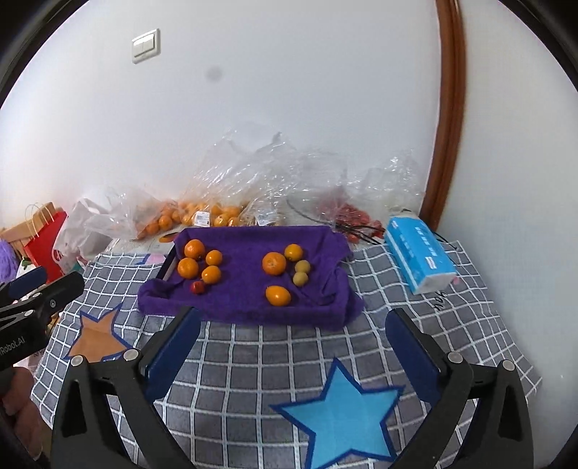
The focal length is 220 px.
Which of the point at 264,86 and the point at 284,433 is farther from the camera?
the point at 264,86

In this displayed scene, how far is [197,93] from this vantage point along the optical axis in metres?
0.413

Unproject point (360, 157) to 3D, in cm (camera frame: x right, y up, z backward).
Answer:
(17.6, 23.0, -53.5)

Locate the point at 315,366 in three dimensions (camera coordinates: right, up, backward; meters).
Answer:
(0.030, -0.162, -0.268)

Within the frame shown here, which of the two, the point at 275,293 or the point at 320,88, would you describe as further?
the point at 320,88

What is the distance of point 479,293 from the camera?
13.35 inches

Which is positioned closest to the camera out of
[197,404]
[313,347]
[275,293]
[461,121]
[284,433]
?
[284,433]

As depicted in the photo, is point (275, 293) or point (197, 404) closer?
point (197, 404)

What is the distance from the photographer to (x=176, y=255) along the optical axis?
0.420 meters

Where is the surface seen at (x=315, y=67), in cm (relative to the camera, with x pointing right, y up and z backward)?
(5.1, 41.1, -39.2)

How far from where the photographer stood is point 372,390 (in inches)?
9.03

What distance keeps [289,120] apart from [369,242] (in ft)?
1.122

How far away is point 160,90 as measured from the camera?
0.388 meters

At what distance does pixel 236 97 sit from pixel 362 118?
1.028 feet

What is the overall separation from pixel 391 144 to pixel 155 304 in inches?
25.32

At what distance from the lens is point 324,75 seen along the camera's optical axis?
0.405 metres

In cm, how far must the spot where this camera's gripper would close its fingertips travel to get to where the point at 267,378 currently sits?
19.1

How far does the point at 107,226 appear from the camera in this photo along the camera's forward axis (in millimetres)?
367

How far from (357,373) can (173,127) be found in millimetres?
652

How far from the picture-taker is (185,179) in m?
0.553

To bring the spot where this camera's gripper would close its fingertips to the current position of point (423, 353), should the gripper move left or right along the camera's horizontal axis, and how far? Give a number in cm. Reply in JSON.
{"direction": "right", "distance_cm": 4.9}

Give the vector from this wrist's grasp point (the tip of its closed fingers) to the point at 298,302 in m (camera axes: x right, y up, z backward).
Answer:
(0.007, -0.054, -0.219)

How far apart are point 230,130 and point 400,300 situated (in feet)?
1.716

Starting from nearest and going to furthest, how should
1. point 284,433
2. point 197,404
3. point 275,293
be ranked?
point 284,433
point 197,404
point 275,293

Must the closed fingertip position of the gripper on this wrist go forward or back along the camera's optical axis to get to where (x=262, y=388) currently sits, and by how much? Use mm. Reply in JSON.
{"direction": "forward", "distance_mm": 114}

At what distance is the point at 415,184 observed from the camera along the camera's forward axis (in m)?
0.457

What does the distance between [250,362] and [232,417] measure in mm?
87
